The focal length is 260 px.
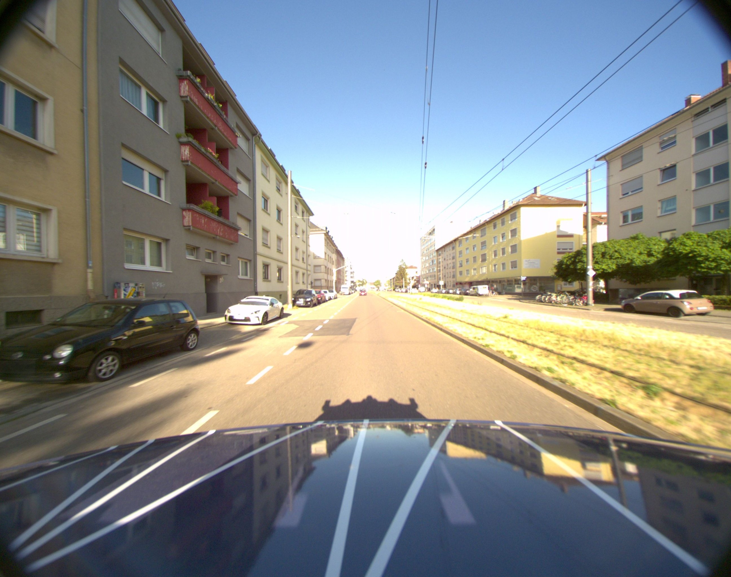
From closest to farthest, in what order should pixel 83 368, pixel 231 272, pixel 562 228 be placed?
pixel 83 368
pixel 231 272
pixel 562 228

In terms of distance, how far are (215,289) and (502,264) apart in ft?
160

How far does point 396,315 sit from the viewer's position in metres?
14.5

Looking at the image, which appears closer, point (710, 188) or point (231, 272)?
point (231, 272)

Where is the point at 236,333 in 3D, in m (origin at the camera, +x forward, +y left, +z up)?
(10.54, 5.35, -1.72)

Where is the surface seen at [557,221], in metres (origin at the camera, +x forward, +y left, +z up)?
(42.37, -31.50, 11.48)

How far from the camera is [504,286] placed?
157 feet

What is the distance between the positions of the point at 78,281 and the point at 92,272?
1.82 ft

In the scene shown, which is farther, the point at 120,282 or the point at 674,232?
the point at 674,232

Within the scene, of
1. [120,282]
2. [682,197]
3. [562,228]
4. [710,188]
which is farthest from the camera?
[562,228]

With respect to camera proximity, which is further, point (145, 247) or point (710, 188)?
point (710, 188)

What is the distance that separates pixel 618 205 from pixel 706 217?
6.69 m

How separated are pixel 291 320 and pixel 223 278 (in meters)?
5.50

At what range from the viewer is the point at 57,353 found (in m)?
4.27

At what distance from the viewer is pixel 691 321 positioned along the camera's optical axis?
12.7 metres

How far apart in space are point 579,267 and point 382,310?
1851cm

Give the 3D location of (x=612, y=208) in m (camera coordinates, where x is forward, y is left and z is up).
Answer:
(26.96, -25.79, 8.72)

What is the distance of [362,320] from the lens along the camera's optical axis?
1353 centimetres

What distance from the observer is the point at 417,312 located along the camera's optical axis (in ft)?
47.2

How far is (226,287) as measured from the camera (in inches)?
644

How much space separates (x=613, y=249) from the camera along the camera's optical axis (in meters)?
20.7

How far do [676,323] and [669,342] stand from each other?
878 centimetres

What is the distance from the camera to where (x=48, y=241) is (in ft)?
24.1
